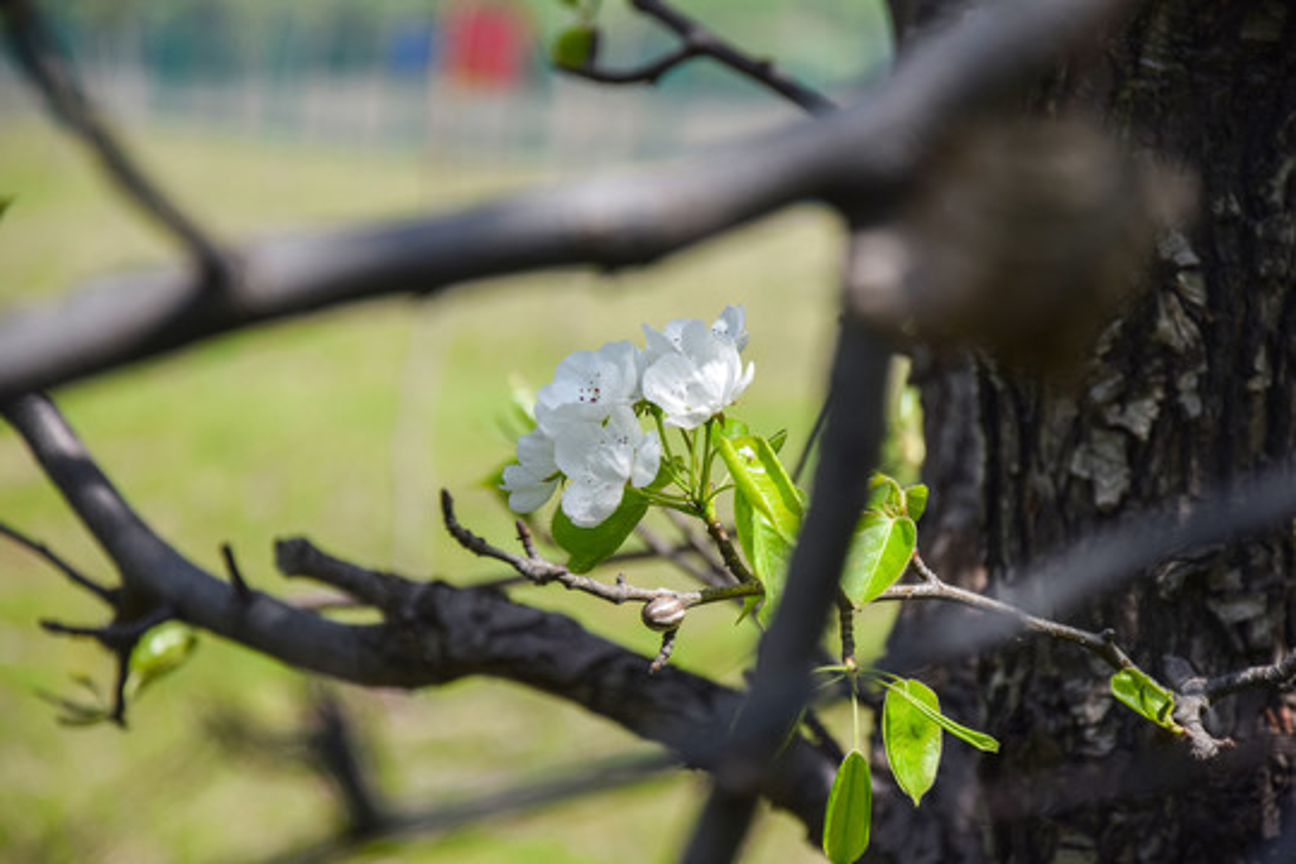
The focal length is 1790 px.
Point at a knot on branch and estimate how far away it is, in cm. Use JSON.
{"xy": [1016, 241], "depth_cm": 31.2}
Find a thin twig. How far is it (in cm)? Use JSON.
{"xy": [582, 582], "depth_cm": 52.6}
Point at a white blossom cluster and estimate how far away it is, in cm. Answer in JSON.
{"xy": [615, 406], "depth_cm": 54.7}
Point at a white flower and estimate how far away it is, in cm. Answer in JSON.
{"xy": [603, 464], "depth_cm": 54.1}
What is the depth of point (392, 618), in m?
0.65
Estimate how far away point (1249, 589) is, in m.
0.64
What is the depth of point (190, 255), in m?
0.32
